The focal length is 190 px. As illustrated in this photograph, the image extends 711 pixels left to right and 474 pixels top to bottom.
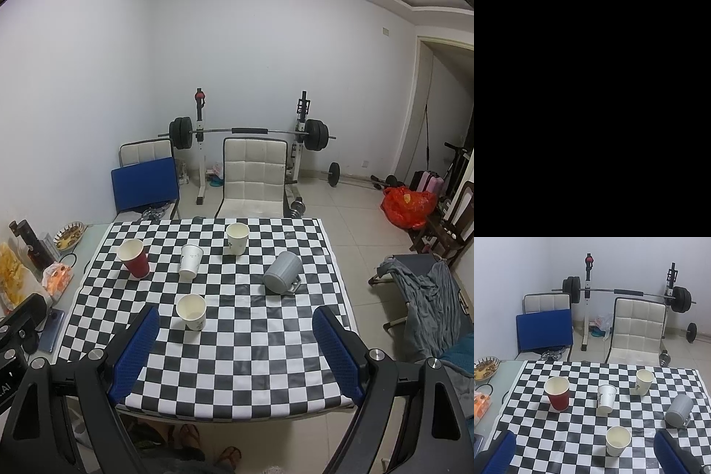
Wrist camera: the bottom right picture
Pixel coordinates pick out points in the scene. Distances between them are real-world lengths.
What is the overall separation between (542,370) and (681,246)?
238.3cm

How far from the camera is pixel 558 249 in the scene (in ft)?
6.93

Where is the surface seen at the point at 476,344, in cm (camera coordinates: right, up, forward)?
(-64.2, 7.7, 90.6)

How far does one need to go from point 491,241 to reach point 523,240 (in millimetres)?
540

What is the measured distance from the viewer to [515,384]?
2.572ft

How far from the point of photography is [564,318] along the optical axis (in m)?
1.50

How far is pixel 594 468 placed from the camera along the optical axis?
1.640 ft

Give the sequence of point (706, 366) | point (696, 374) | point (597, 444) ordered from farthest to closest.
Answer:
point (706, 366) → point (696, 374) → point (597, 444)

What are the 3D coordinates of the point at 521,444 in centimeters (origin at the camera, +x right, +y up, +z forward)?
(-24.1, -29.9, 55.3)

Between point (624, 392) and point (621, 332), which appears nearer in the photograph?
point (624, 392)

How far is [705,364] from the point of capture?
2176 millimetres

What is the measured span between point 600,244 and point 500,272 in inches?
58.52

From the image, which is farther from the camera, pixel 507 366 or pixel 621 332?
pixel 621 332

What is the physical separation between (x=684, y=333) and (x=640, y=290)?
39.61 inches

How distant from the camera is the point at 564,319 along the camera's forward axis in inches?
59.06

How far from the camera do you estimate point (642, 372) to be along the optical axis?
0.74 metres

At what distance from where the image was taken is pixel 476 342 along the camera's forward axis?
2.975 feet

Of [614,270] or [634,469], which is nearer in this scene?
[634,469]

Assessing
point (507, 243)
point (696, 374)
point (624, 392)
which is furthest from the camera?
point (507, 243)

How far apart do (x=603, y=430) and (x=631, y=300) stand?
1.05m

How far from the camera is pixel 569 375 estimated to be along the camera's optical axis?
84.1 cm

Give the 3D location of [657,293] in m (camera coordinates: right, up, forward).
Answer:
(0.909, 0.874, 2.420)

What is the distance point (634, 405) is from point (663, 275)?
2175 mm
